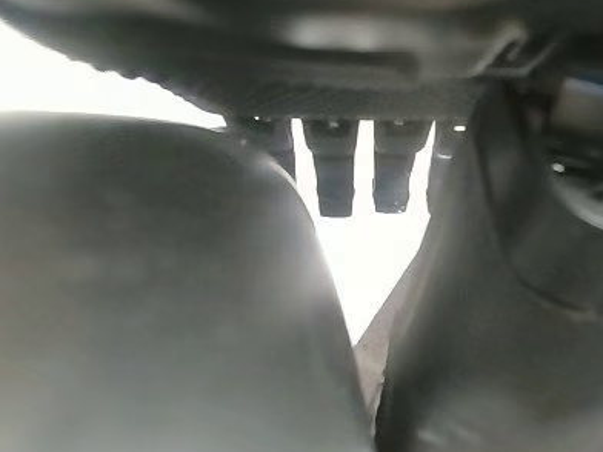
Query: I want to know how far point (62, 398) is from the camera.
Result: about 9 cm
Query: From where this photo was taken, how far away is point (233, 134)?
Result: about 12 cm
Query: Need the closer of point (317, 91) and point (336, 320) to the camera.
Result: point (317, 91)
